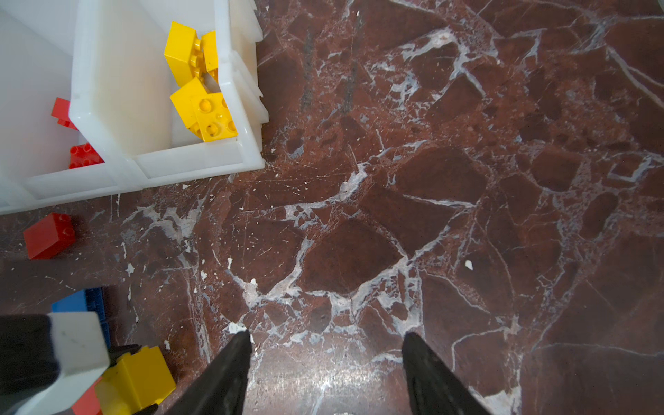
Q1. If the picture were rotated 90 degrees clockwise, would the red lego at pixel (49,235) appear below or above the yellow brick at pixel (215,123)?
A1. above

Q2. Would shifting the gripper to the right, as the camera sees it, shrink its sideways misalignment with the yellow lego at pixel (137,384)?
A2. no

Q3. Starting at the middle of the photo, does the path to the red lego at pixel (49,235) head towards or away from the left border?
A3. towards

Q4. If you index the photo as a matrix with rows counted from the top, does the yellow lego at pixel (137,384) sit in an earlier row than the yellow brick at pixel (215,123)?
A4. no

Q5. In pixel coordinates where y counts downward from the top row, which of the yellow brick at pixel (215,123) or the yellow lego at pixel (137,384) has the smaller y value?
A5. the yellow brick

